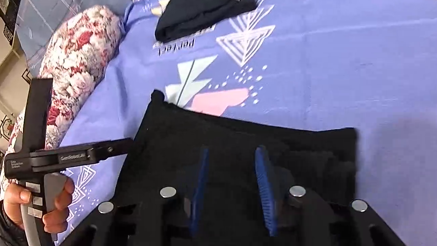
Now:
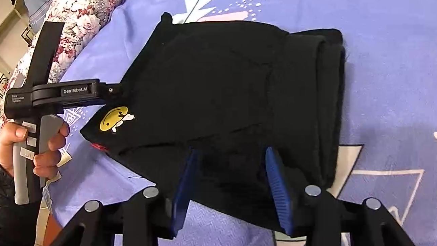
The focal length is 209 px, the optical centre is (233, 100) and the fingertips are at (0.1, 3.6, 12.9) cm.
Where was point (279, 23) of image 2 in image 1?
[284, 107]
